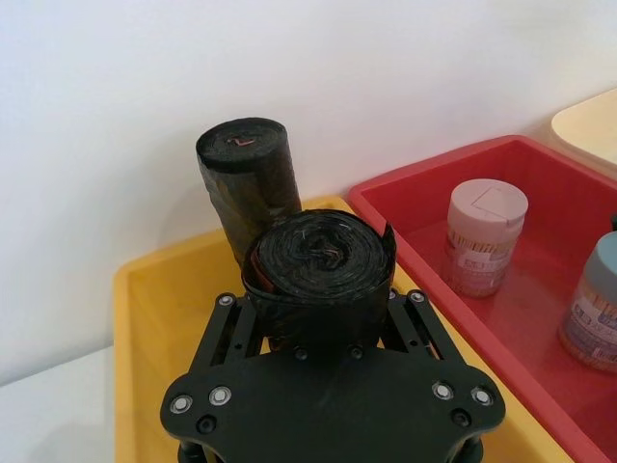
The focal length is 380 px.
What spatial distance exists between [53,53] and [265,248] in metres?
0.155

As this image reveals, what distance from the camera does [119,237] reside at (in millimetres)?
273

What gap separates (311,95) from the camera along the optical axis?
260 mm

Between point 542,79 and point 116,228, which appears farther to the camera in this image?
point 542,79

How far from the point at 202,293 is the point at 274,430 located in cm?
23.2

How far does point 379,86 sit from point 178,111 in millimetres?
144

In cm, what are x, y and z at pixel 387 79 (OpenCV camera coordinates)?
(5.9, -11.3, 27.9)

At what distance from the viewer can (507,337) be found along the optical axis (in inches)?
10.82

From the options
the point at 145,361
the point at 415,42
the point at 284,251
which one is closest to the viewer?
the point at 284,251

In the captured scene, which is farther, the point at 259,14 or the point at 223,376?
the point at 259,14

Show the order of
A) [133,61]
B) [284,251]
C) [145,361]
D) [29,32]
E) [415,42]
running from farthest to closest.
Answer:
[415,42], [145,361], [133,61], [29,32], [284,251]

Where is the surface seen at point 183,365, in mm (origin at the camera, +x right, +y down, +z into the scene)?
(-96, 102, 292)

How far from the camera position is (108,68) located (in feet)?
0.665

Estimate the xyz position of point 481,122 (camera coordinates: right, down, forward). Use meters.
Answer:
(0.160, -0.102, 0.346)

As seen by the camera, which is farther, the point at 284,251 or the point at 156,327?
the point at 156,327

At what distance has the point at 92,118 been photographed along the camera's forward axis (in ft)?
0.712

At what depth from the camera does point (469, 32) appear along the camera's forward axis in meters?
0.290

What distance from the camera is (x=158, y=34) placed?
0.202 m

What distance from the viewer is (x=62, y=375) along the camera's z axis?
11.68 inches

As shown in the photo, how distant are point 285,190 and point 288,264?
0.241ft

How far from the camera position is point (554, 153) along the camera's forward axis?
0.326m

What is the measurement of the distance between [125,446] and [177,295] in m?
0.140

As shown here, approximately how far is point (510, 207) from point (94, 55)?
10.58 inches
